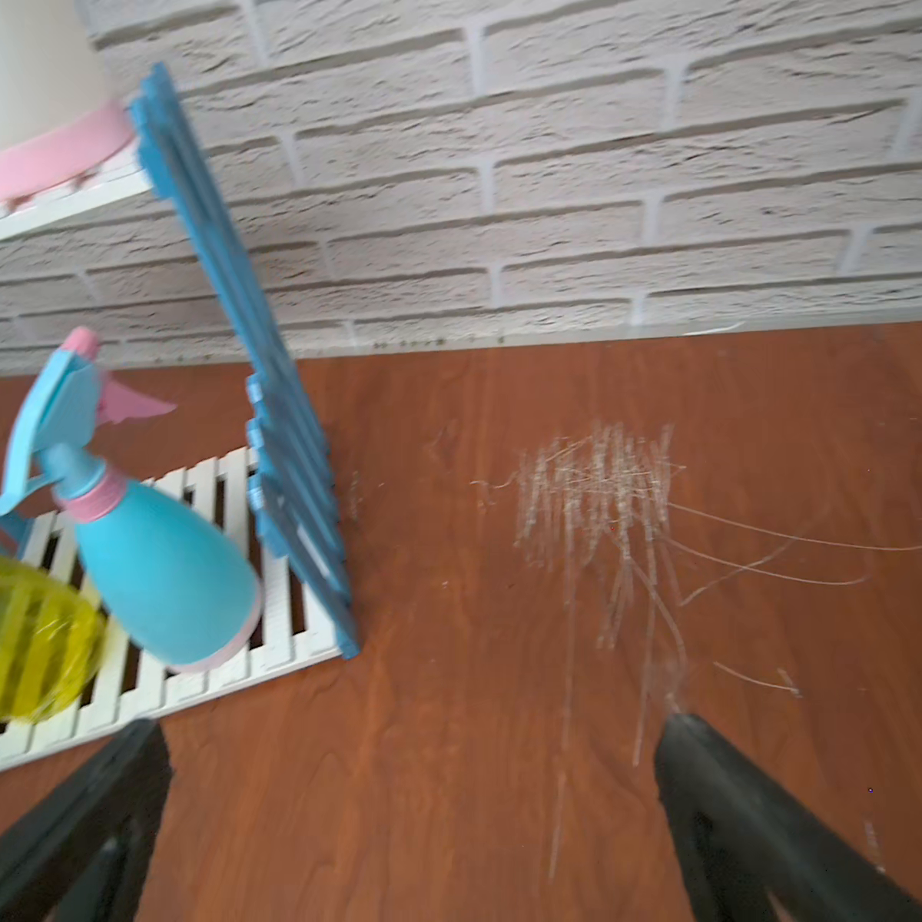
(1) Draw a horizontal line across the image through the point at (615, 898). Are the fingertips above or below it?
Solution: Above.
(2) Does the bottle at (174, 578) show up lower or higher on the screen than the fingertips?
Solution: Higher.
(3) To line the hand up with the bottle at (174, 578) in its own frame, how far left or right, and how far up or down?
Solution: Left by 5.9 inches, then down by 4.7 inches.
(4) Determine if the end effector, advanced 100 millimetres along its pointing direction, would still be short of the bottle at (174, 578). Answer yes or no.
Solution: Yes.
